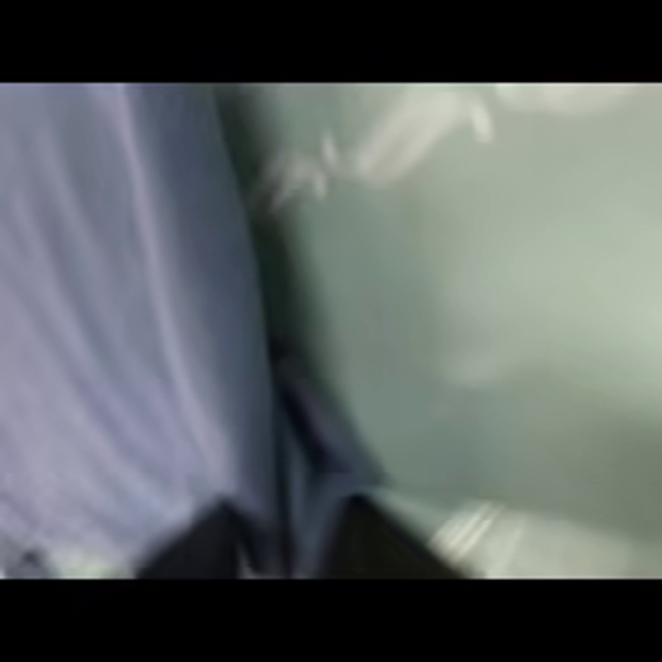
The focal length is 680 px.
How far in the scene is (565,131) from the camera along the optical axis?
0.104m

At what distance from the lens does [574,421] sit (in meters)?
0.129

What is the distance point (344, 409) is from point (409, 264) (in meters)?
0.049

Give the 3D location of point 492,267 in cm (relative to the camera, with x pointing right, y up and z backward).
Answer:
(3.7, 1.8, -12.3)

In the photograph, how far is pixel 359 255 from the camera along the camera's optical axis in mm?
143

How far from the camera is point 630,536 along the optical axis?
0.135m

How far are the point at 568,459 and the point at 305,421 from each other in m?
0.070

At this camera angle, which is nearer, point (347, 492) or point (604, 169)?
point (604, 169)

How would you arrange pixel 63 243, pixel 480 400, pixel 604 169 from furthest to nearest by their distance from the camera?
pixel 63 243 > pixel 480 400 > pixel 604 169

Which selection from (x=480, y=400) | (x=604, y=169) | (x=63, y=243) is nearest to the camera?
(x=604, y=169)

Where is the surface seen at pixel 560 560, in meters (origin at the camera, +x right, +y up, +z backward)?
(0.060, -0.042, -0.149)

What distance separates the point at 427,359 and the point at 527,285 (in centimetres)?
3.1

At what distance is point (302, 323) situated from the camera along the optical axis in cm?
16.6

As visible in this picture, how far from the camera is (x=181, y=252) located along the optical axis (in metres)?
0.180

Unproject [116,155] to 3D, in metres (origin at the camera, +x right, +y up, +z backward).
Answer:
(-0.046, 0.057, -0.183)

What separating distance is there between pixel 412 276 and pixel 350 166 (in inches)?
0.98

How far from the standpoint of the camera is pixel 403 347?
0.486 ft

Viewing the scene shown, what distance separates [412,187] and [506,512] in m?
0.077

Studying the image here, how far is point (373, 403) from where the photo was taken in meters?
0.164

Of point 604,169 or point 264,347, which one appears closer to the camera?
point 604,169

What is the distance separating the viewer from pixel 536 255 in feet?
0.383

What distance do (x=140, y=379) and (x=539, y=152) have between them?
156mm

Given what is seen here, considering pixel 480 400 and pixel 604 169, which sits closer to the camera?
pixel 604 169
